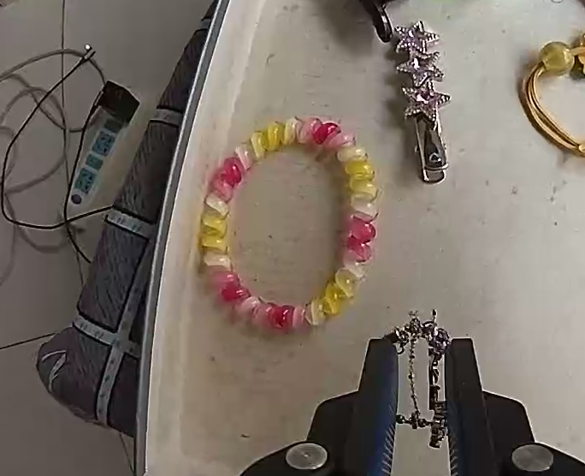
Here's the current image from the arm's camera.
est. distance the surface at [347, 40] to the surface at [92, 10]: 88.5 centimetres.
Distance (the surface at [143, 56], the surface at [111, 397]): 78.5 centimetres.
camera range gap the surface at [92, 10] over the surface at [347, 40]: 69.9 centimetres.
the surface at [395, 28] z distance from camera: 18.9 centimetres.
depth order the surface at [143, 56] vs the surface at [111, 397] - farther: The surface at [143, 56].
